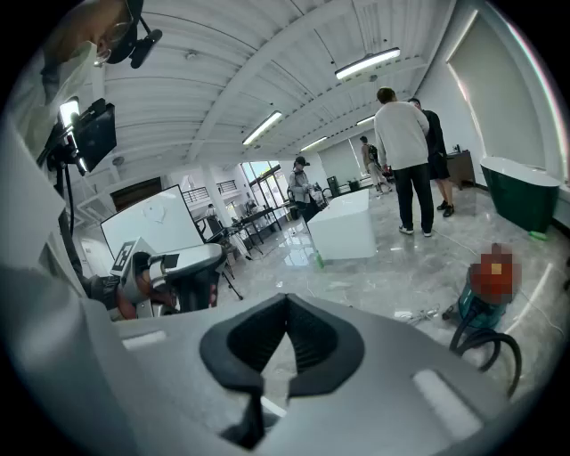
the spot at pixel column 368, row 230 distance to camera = 1.26 m
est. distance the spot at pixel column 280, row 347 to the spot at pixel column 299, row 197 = 2.06 m
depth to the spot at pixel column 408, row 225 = 1.36 m
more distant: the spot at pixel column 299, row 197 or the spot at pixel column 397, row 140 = the spot at pixel column 299, row 197
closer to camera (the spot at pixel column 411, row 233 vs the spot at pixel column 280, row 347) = the spot at pixel column 280, row 347
